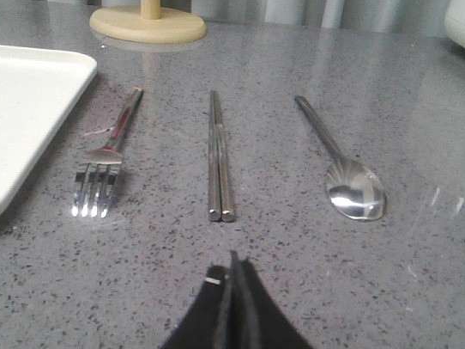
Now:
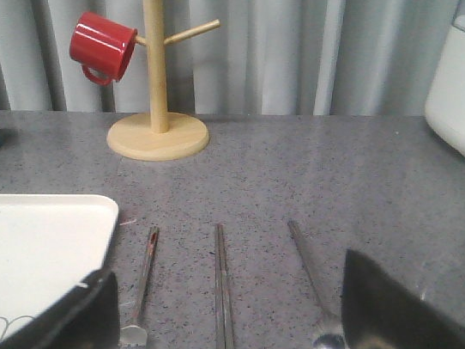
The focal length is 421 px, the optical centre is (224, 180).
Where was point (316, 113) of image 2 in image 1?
[324, 26]
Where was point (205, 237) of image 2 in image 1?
[198, 101]
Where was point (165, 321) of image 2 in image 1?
[146, 159]
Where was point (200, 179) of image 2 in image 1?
[194, 59]
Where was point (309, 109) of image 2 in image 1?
[316, 21]
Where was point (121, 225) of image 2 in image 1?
[99, 83]
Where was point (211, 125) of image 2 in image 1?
[208, 23]
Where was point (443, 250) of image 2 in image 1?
out of view
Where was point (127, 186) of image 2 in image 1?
[109, 57]
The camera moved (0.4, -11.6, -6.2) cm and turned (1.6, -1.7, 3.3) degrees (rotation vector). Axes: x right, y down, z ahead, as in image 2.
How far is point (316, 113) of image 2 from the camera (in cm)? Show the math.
In image 1: (324, 26)
Lens distortion: small
Corrected for the turn = (324, 26) rotated by (-1.6, 1.7, -3.3) degrees = (328, 32)
Shift in y = 32 - 113 = -81 px
Pixels from centre = 32 - 180 = -148 px
Depth = (focal length × move down - pixels from centre × move ahead) / shift = (421 × (-11.6) - (-148) × (-6.2)) / (-81) = (-4883.6 - 917.6) / (-81) = -5801.2 / (-81) = 71.6 cm
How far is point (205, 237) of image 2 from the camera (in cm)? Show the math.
In image 1: (198, 101)
Lens distortion: small
Corrected for the turn = (198, 101) rotated by (-1.6, 1.7, -3.3) degrees = (206, 114)
Shift in y = 114 - 237 = -123 px
Pixels from centre = 114 - 180 = -66 px
Depth = (focal length × move down - pixels from centre × move ahead) / shift = (421 × (-11.6) - (-66) × (-6.2)) / (-123) = (-4883.6 - 409.2) / (-123) = -5292.8 / (-123) = 43.0 cm
